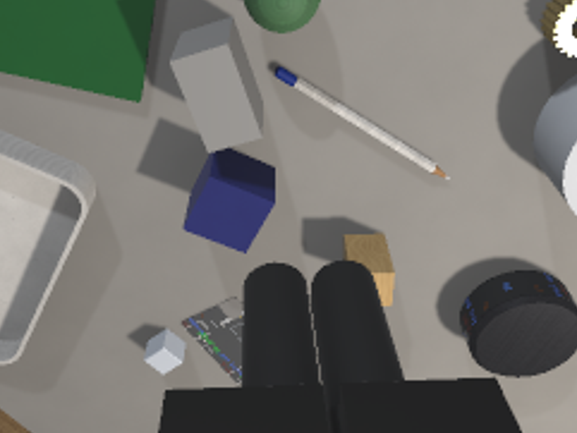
The pencil seen at 357,120 is at a depth of 38.3 cm.
The surface at 120,226 lies at roughly 43.4 cm from the camera.
The vector from the pencil seen at 357,120 to the block seen at 219,84 has a length of 10.2 cm.
